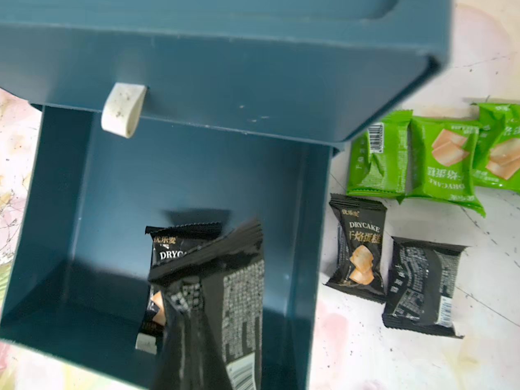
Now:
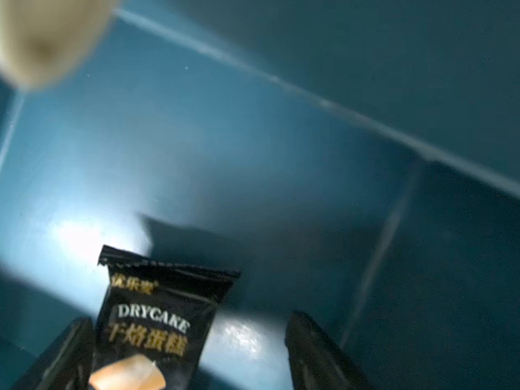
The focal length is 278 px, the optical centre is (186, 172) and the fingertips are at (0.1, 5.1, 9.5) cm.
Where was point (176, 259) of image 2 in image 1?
[187, 223]
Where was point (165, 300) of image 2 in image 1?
[184, 245]
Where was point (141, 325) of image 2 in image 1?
[173, 261]
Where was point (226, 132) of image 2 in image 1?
[199, 158]
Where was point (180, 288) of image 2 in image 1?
[191, 238]
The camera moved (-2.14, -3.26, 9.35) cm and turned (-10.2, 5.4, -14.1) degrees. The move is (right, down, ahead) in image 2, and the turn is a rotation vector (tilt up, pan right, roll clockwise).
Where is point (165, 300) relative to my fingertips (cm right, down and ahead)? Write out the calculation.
Same point in image 1: (184, 245)
Lens distortion: small
Without the rotation = (184, 245) rotated by (10.2, -5.4, 14.1) degrees = (147, 189)
Disparity in y = 189 − 300 = -111 px
Pixels from centre = 189 − 172 = 17 px
Depth = (focal length × move down − pixels from centre × move ahead) / disparity = (278 × (-3.26) − 17 × 9.35) / (-111) = (-906.28 − 158.95) / (-111) = -1065.23 / (-111) = 9.6 cm
Right of the camera ≈ -0.7 cm
Down from the camera ≈ 4.1 cm
Offset = (right, down, depth) − fingertips = (-0.7, 4.1, 9.6) − (0.1, 5.1, 9.5) = (-0.8, -1.0, 0.1) cm
Is that point where the fingertips would close? yes
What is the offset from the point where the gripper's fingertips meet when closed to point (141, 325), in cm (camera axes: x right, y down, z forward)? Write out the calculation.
Same point in image 1: (173, 261)
Lens distortion: small
Without the rotation = (173, 261) rotated by (10.2, -5.4, 14.1) degrees = (133, 201)
Disparity in y = 201 − 325 = -124 px
Pixels from centre = 201 − 172 = 29 px
Depth = (focal length × move down − pixels from centre × move ahead) / disparity = (278 × (-3.26) − 29 × 9.35) / (-124) = (-906.28 − 271.15) / (-124) = -1177.43 / (-124) = 9.5 cm
Right of the camera ≈ -1.5 cm
Down from the camera ≈ 4.9 cm
Offset = (right, down, depth) − fingertips = (-1.5, 4.9, 9.5) − (0.1, 5.1, 9.5) = (-1.6, -0.2, 0.0) cm
Is that point where the fingertips would close? yes
